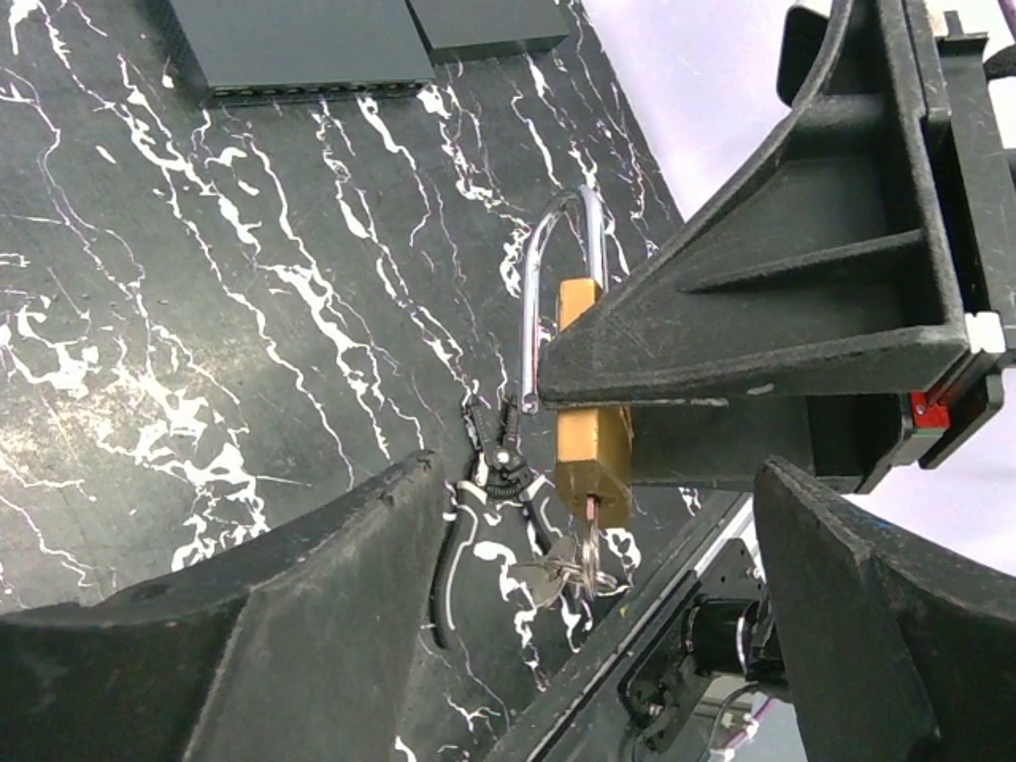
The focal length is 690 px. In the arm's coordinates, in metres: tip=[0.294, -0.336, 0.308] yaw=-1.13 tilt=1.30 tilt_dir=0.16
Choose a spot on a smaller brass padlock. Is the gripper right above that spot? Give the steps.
Smaller brass padlock: pixel (588, 472)
Going straight down, the gripper lands at: (595, 469)
Gap right in the picture ≈ -0.002 m
Gap up in the picture ≈ -0.001 m
Picture right, in the arm's axes = (cos(yaw), sin(yaw)) = (cos(-1.13), sin(-1.13)) = (0.427, -0.904)
Picture up, in the arm's axes = (-sin(yaw), cos(yaw)) = (0.904, 0.427)
Move = gap right * picture right + gap up * picture up = -0.002 * (0.427, -0.904) + (-0.001) * (0.904, 0.427) = (-0.002, 0.001) m
New position = tip + move = (0.294, -0.336) + (-0.002, 0.001) = (0.292, -0.335) m
Distance to move = sqrt((-0.002)^2 + 0.001^2) = 0.002 m
Lined up (within 0.02 m)? 0.002 < 0.02, so yes
